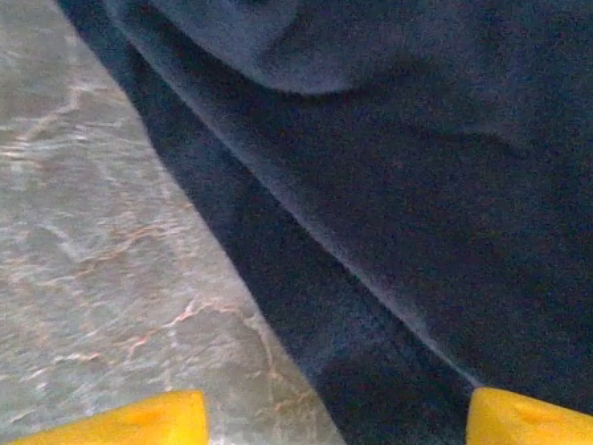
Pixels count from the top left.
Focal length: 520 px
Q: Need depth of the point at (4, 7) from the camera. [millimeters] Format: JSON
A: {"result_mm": 133}
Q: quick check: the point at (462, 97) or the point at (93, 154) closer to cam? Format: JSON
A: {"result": "point at (462, 97)"}
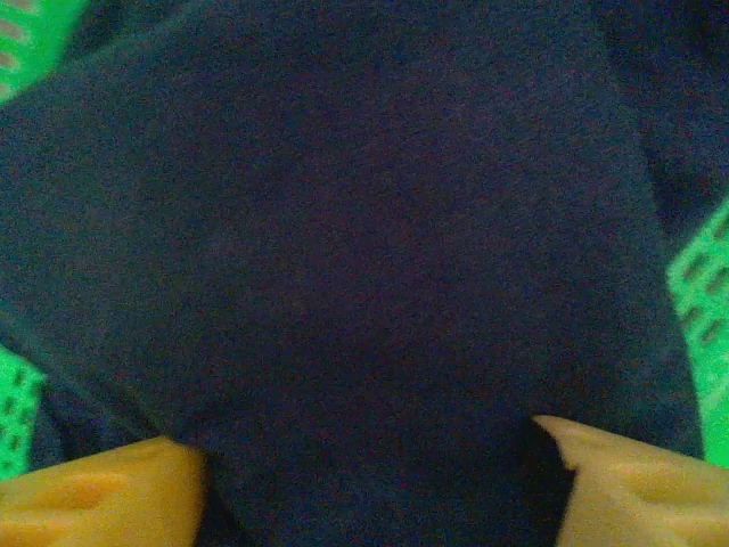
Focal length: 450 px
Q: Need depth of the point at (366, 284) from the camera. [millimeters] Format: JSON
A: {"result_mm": 87}
